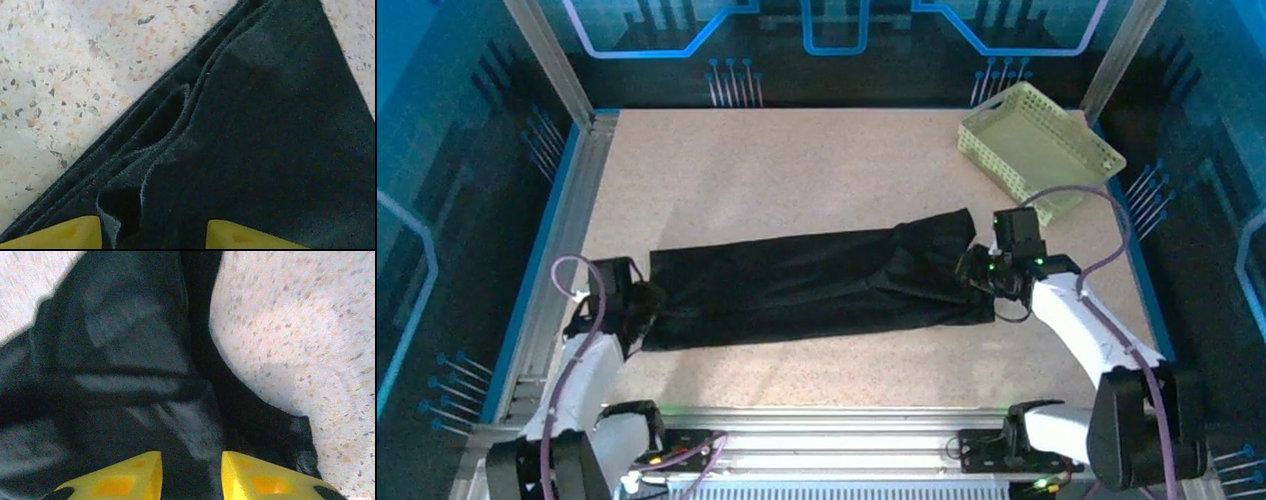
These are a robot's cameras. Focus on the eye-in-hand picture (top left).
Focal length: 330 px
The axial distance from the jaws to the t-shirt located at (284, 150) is 78 mm.
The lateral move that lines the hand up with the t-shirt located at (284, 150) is 68 mm right.
